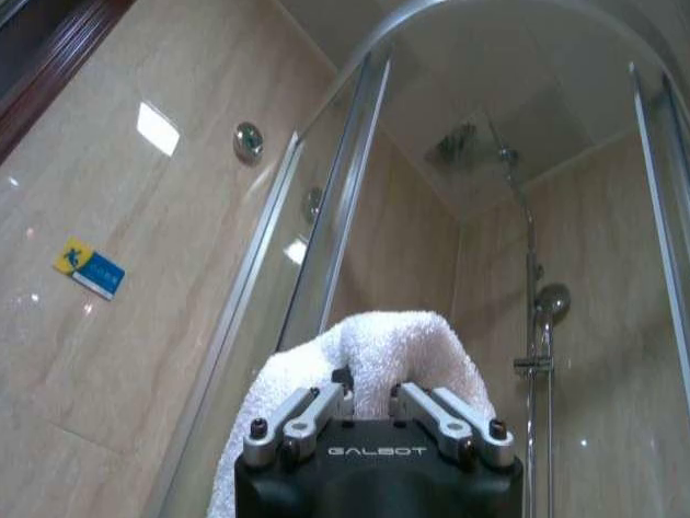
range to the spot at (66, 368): 75.9 centimeters
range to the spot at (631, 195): 108.0 centimeters
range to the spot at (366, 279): 127.7 centimeters
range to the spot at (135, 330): 84.9 centimeters
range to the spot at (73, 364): 76.8 centimeters
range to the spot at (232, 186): 108.5 centimeters
